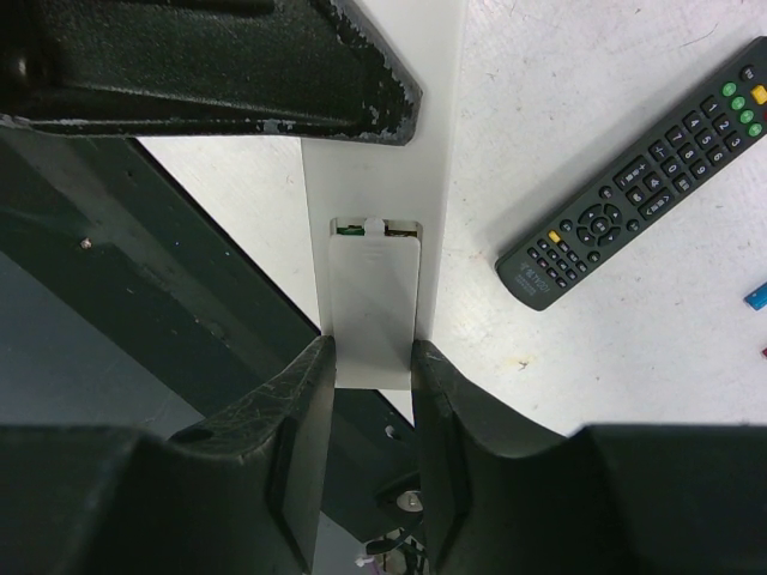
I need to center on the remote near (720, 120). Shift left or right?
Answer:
right
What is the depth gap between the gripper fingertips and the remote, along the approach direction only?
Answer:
5.9 in
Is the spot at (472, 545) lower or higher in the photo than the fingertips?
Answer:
lower
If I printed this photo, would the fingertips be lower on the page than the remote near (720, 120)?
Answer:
yes
